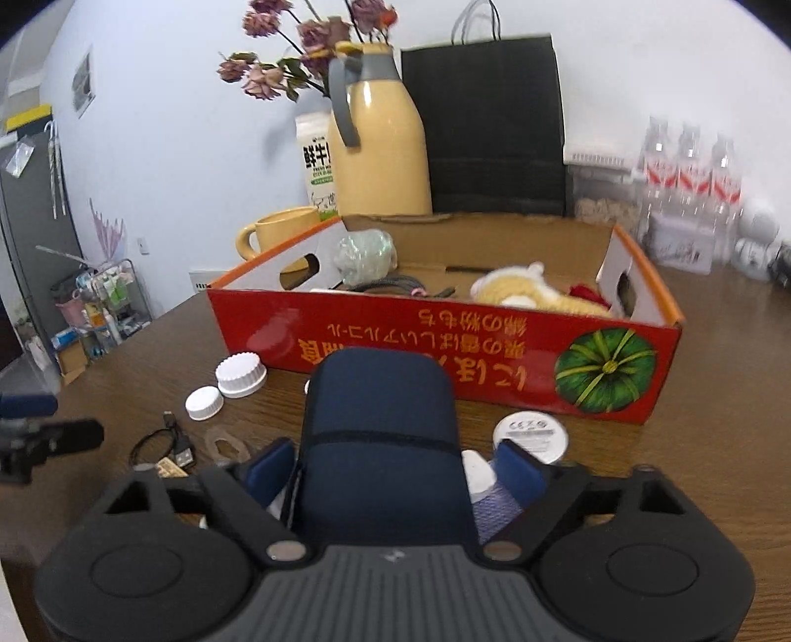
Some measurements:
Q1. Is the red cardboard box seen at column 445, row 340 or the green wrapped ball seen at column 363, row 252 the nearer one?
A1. The red cardboard box

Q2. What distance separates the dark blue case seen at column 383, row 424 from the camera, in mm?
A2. 128 millimetres

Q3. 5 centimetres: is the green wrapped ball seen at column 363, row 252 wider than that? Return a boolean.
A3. True

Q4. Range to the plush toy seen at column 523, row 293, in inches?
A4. 8.1 inches

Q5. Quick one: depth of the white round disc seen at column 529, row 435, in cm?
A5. 18.5 centimetres

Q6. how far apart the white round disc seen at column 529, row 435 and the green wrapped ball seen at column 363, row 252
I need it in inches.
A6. 10.3 inches

